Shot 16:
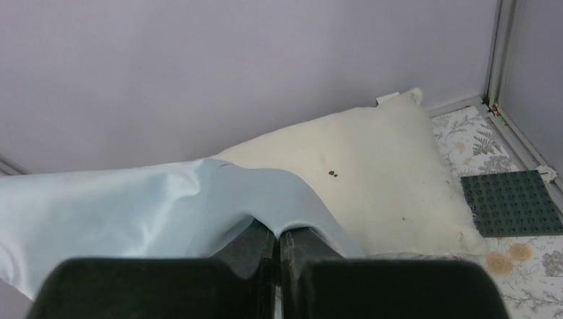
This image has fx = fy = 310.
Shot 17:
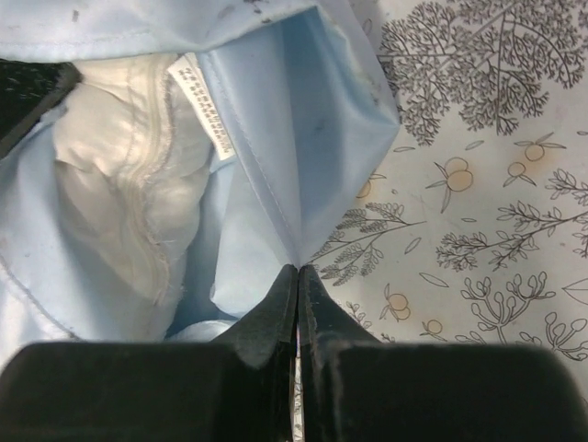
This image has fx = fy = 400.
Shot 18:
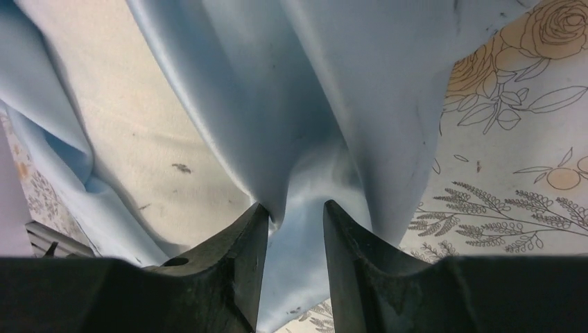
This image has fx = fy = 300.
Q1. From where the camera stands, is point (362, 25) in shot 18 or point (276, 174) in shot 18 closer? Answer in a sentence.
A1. Depth-wise, of point (362, 25) in shot 18 and point (276, 174) in shot 18, the nearer is point (362, 25) in shot 18.

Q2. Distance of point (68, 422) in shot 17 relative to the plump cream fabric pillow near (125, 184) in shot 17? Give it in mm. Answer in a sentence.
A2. The direct distance between the plump cream fabric pillow near (125, 184) in shot 17 and point (68, 422) in shot 17 works out to 175 millimetres.

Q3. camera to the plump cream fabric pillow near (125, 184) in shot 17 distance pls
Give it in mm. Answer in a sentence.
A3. The z-distance from the camera to the plump cream fabric pillow near (125, 184) in shot 17 is 191 millimetres.

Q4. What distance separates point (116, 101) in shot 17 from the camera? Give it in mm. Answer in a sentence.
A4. The camera is separated from point (116, 101) in shot 17 by 184 millimetres.

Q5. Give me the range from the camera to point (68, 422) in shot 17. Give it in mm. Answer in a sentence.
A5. Along the camera's viewing axis, point (68, 422) in shot 17 is 31 millimetres out.

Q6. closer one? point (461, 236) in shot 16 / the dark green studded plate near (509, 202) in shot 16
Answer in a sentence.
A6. Of point (461, 236) in shot 16 and the dark green studded plate near (509, 202) in shot 16, the lower depth value goes to point (461, 236) in shot 16.

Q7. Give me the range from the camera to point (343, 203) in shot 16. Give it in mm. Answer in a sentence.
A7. The image puts point (343, 203) in shot 16 at a depth of 518 millimetres.

